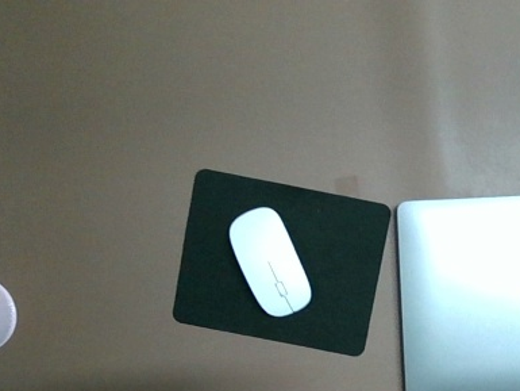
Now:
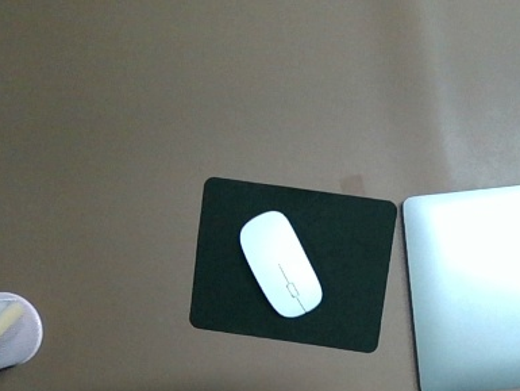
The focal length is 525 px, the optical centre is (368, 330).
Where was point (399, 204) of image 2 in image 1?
[393, 208]
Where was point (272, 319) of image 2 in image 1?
[258, 318]
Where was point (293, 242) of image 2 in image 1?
[284, 240]
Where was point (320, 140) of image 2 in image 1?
[317, 138]
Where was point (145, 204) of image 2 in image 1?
[132, 193]
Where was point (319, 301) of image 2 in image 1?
[307, 301]
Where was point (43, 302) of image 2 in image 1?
[20, 289]
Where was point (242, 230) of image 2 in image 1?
[232, 225]
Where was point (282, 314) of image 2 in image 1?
[269, 313]
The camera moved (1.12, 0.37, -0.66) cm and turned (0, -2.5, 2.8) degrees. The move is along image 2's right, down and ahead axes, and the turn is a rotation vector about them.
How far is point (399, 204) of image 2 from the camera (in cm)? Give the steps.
Same point in image 1: (393, 208)
Lens distortion: small
Corrected for the turn = (393, 208) rotated by (0, 2.5, -2.8) degrees = (410, 206)
Parallax in x = 410 - 399 = 11 px
Pixels from centre = 410 - 368 = 42 px
Depth = (focal length * move right - pixels from centre * move ahead) / parallax = (525 * 1.12 - 42 * (-0.66)) / 11 = (588 - (-27.72)) / 11 = 615.72 / 11 = 56.0 cm
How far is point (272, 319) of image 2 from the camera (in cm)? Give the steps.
Same point in image 1: (258, 318)
Lens distortion: small
Corrected for the turn = (258, 318) rotated by (0, 2.5, -2.8) degrees = (281, 323)
Parallax in x = 281 - 272 = 9 px, too small to triangulate
Estimated depth ~ 56.3 cm
